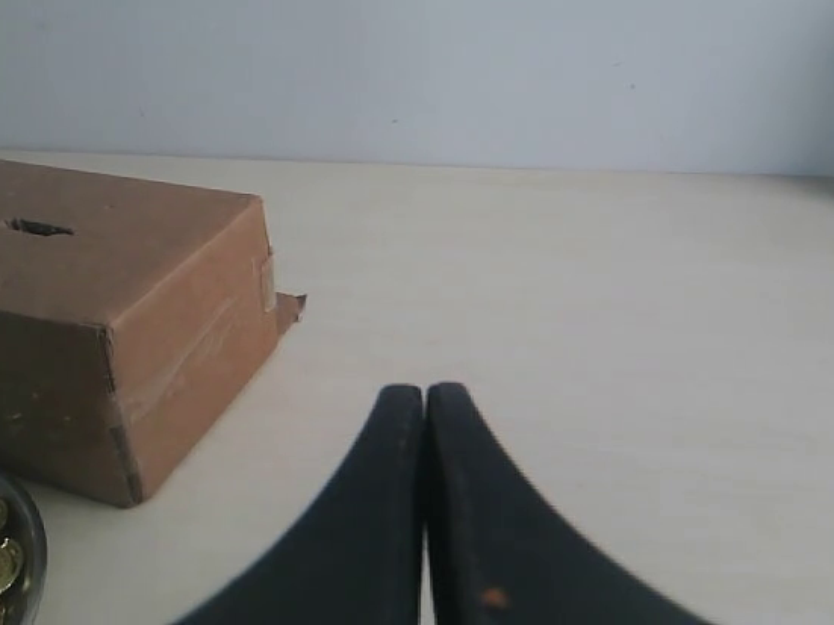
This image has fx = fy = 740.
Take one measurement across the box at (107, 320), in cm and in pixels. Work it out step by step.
Actual size ≈ 16.8 cm
Edge pixels: (83, 493), (127, 178)
Size in pixels = √((127 - 83)² + (493 - 178)²) = 318 px
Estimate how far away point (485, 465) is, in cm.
9.0
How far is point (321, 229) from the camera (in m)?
0.596
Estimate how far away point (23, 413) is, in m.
0.347
